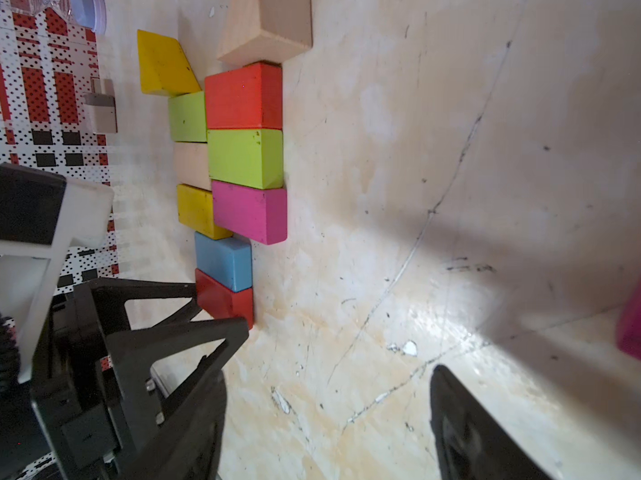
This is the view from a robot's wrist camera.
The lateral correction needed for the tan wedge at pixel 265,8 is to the left.
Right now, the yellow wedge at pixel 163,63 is 9.0 in from the gripper tips.
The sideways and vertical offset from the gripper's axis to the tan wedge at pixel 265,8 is 1.0 in to the left and 4.1 in up.
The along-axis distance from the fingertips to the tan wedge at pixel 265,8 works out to 3.3 in.
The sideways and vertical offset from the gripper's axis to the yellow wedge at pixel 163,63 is 4.6 in to the left and 3.3 in up.
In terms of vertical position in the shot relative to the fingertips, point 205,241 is further up.
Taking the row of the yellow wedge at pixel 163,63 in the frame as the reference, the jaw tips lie below it.
